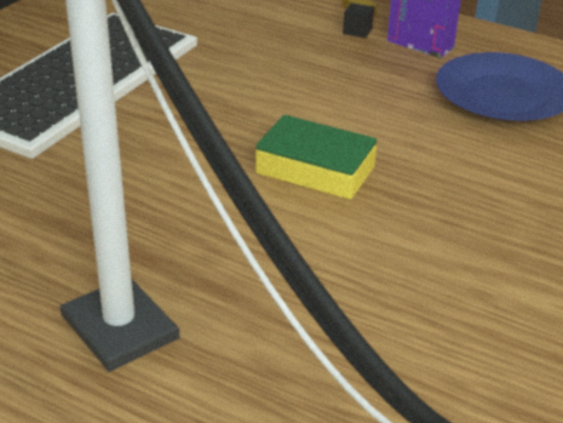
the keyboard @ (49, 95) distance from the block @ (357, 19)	0.402 m
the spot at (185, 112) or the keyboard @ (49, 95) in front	the spot at (185, 112)
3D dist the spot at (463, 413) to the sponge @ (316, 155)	0.321 m
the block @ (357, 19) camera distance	1.244 m
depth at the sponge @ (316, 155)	0.970 m
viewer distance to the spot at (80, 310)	0.812 m
